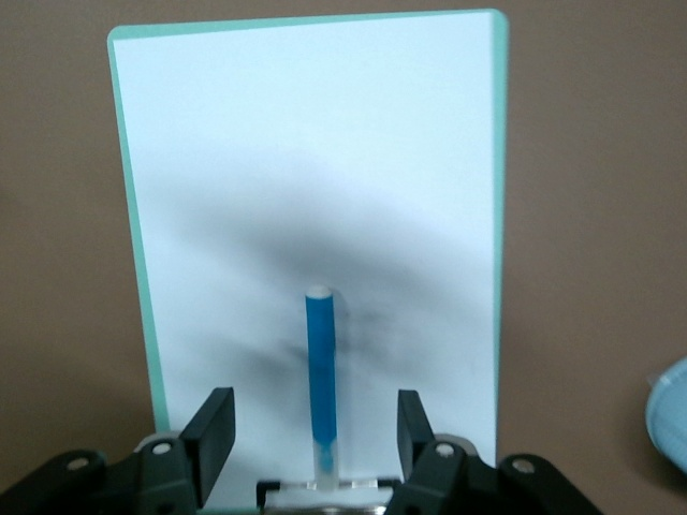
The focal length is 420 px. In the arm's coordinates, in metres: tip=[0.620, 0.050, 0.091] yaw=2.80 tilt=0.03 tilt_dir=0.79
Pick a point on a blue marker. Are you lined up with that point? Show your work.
Blue marker: at (320, 373)
Where the gripper would land: (328, 340)
Offset right in the image ≈ -0.005 m
Offset up in the image ≈ -0.021 m
Image right, in the arm's axes = (cos(yaw), sin(yaw)) = (cos(2.80), sin(2.80)) = (-0.942, 0.335)
Image up, in the arm's axes = (-sin(yaw), cos(yaw)) = (-0.335, -0.942)
Move = offset right · image right + offset up · image up = -0.005 · (-0.942, 0.335) + (-0.021) · (-0.335, -0.942) = (0.012, 0.018) m
Target = tip + move = (0.620, 0.050) + (0.012, 0.018) = (0.632, 0.068) m
Distance to move = √(0.012² + 0.018²) = 0.022 m
Lined up (within 0.02 m)? 0.022 ≥ 0.02, so no
